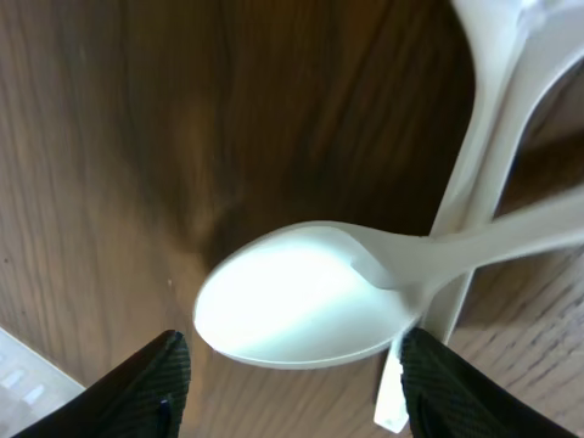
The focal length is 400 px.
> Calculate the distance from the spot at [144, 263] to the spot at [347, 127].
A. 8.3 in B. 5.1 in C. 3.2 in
C
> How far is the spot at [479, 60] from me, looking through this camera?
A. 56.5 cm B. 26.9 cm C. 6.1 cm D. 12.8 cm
C
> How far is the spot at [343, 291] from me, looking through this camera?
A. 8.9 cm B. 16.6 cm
A
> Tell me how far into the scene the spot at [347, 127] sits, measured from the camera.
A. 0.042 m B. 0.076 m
B
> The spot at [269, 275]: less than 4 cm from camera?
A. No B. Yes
A
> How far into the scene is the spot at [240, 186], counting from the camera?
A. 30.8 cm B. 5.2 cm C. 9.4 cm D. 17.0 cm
C
